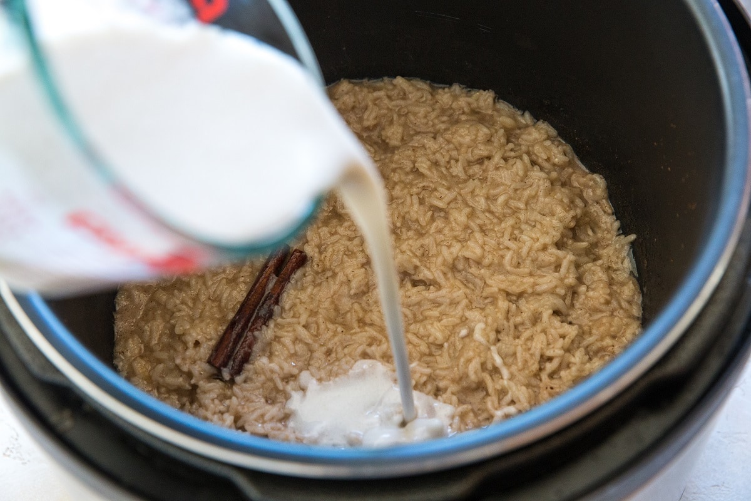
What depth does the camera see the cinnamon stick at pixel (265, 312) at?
Roughly 18 in.
